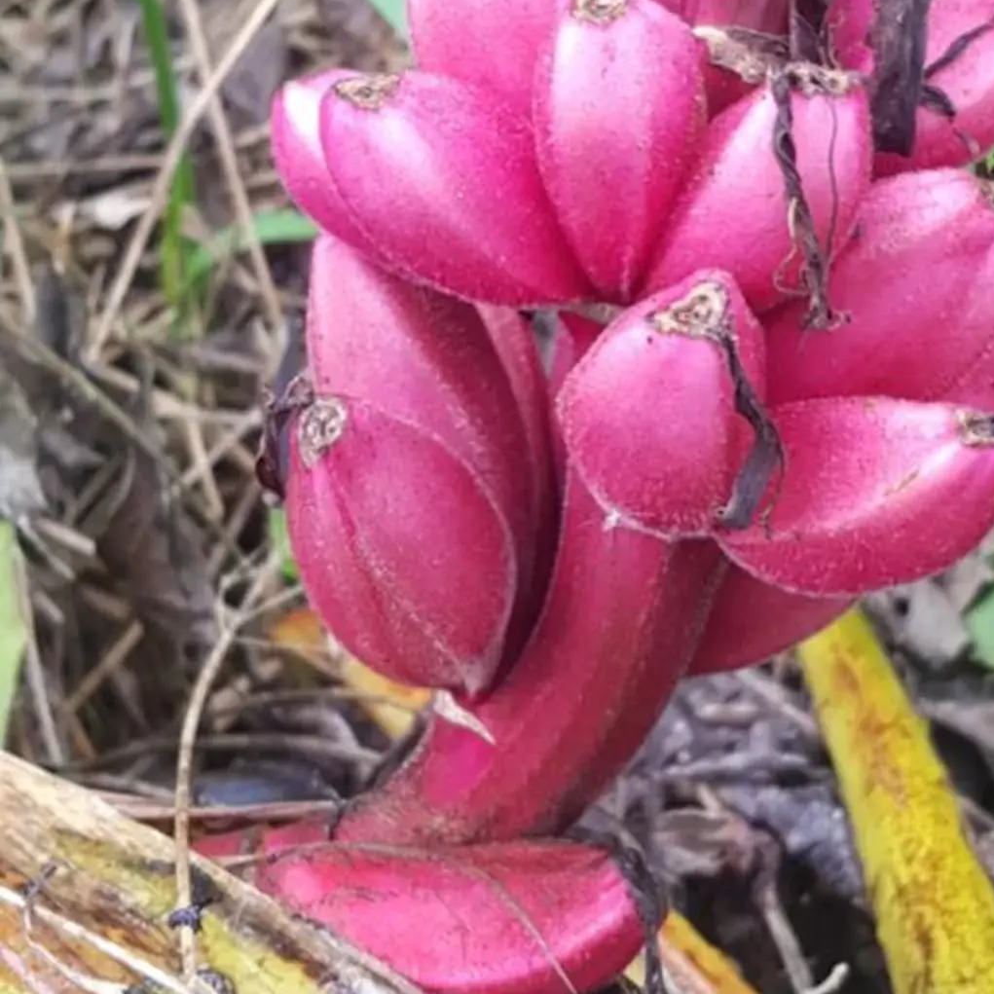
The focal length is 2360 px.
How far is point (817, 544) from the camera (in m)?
0.372
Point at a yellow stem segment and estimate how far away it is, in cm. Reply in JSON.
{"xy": [950, 955], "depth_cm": 49.4}
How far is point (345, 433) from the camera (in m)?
0.411
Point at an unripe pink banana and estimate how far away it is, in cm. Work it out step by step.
Location: (468, 914)
Endpoints: (261, 879), (641, 940)
Apparent size = √((641 − 261)² + (940 − 879)²) = 385 px
Actual size ≈ 6.9 cm
Depth = focal length × actual size / apparent size = 2360 × 6.9 / 385 = 42.3 cm
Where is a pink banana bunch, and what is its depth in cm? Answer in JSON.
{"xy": [696, 207], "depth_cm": 37.6}
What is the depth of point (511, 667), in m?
0.451
